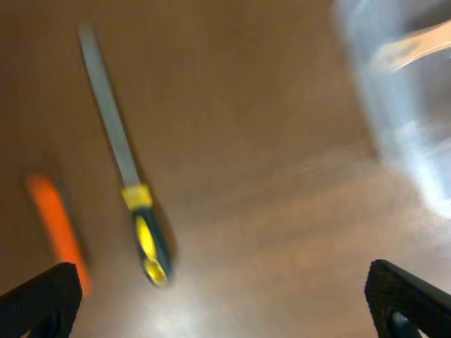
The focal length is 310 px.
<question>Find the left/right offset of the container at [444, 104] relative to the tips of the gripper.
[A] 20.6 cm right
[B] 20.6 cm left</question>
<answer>A</answer>
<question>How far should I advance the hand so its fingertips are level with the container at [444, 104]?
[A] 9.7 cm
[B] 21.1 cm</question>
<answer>B</answer>
